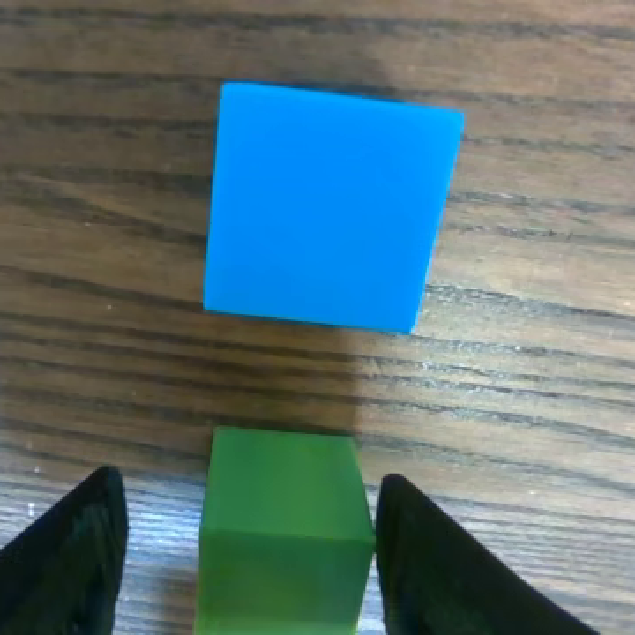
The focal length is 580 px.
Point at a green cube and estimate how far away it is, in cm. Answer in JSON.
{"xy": [286, 528], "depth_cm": 8.5}
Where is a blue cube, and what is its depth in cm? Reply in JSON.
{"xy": [332, 209], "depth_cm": 6.9}
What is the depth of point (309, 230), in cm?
7.0
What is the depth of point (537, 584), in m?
0.121
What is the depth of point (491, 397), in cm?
10.4
